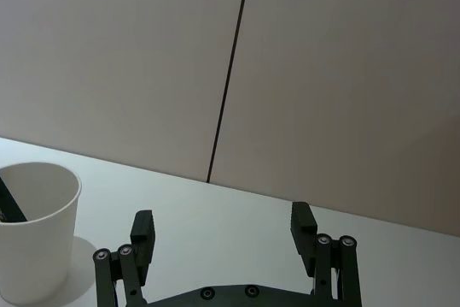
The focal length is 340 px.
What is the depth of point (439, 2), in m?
0.376
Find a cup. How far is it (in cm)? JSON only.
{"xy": [25, 239], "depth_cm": 26.8}
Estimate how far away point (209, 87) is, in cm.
46.4
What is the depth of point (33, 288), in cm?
30.8
